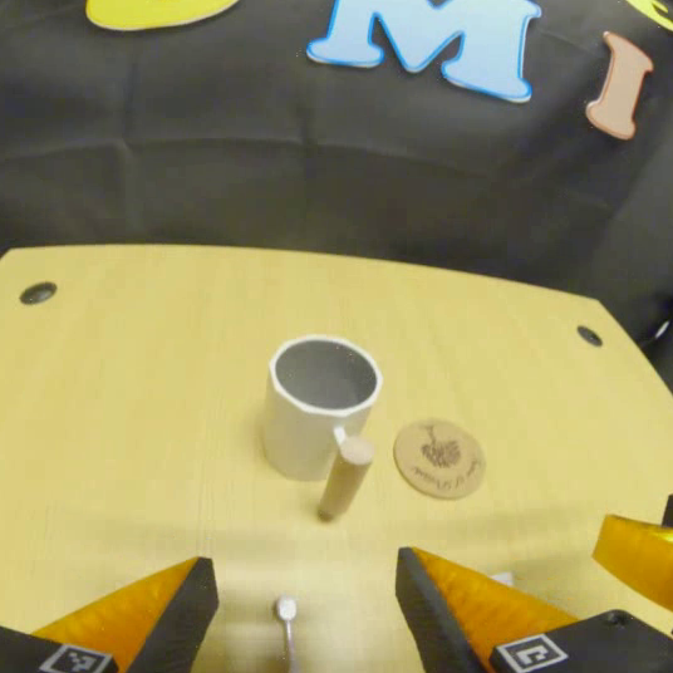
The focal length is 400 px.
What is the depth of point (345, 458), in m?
0.230
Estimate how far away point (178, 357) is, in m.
0.420
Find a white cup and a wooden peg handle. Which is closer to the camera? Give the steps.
White cup: pixel (322, 371), depth ≈ 33.2 cm
Wooden peg handle: pixel (355, 452), depth ≈ 23.3 cm
Comparison: 23.3 < 33.2
Answer: wooden peg handle
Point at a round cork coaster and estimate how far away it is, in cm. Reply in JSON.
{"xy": [440, 458], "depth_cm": 34.9}
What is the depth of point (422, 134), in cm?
50.2
